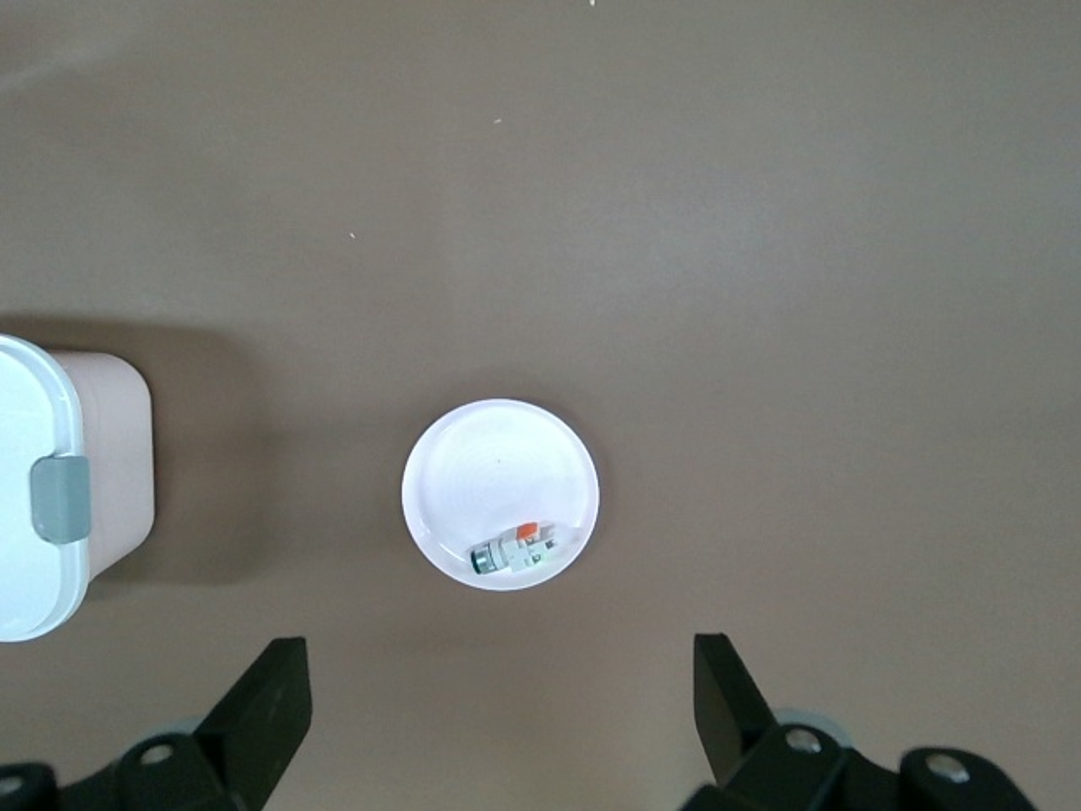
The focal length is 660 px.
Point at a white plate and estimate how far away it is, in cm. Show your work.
Position in the image: (497, 465)
Endpoints: (431, 426), (568, 564)
Size in pixels = √((568 − 431)² + (564 − 426)²) = 194 px
Actual size ≈ 18.1 cm
Depth = focal length × actual size / size in pixels = 660 × 18.1 / 194 = 61.6 cm
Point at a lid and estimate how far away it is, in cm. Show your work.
Position in the image: (43, 463)
Endpoints: (44, 352), (44, 632)
Size in pixels = 632 − 352 = 280 px
Actual size ≈ 21.2 cm
Depth = focal length × actual size / size in pixels = 660 × 21.2 / 280 = 50.0 cm
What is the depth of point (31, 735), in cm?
67.5
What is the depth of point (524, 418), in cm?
60.5
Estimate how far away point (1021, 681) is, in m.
0.645
